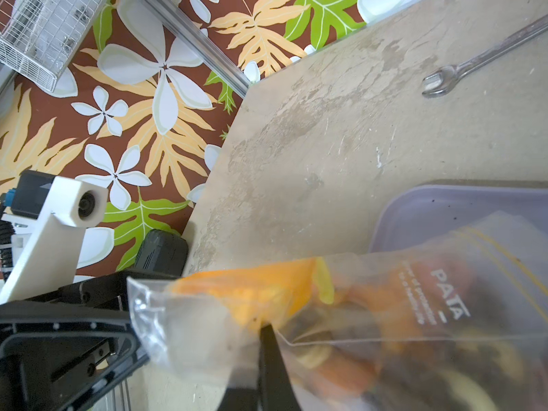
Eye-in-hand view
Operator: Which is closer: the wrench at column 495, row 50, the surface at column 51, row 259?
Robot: The surface at column 51, row 259.
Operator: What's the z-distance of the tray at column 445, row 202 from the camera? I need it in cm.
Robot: 19.6 cm.
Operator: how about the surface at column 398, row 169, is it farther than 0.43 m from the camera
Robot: Nope.
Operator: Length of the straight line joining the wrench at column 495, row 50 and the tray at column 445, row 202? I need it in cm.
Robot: 14.0 cm.
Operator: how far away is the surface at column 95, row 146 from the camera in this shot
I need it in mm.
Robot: 471 mm.
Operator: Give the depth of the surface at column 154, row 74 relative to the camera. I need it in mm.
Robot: 530 mm.
